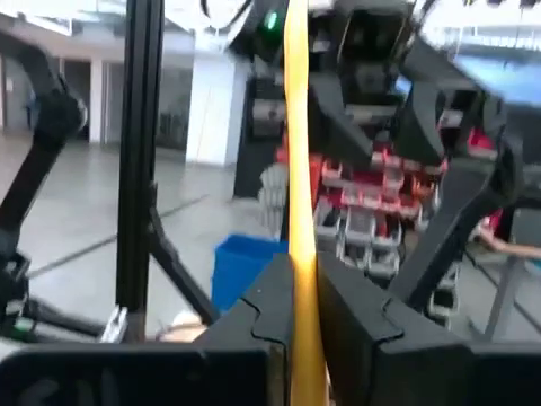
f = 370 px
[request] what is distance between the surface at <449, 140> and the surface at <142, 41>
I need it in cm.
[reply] 35.8
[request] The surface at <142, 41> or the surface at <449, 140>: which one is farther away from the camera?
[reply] surface at <142, 41>
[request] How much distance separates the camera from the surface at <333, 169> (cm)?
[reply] 222.7
